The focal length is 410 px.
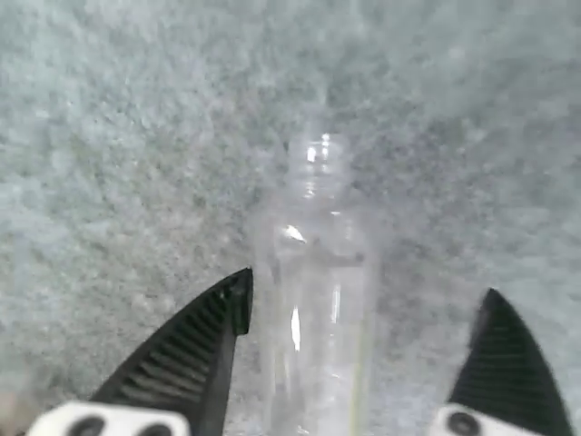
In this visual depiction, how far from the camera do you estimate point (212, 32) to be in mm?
129

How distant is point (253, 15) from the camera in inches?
5.01

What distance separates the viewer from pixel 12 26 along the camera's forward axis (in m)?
0.13

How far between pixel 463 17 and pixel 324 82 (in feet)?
0.15

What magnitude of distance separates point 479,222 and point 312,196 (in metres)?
0.06

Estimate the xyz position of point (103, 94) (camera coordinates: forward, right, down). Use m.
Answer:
(0.138, -0.066, -0.042)

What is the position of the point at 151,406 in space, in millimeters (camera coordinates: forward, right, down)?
(80, -29, 36)

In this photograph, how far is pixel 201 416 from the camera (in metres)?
0.08

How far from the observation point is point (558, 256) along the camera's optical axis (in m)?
0.16

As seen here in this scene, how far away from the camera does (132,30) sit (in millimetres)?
130

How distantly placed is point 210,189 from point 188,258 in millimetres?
31

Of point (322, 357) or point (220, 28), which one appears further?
point (322, 357)

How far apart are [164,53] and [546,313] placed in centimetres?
17.9

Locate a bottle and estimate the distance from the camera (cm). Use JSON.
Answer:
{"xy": [313, 272], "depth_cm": 15.4}

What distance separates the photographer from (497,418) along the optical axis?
77mm

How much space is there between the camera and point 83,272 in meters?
0.17
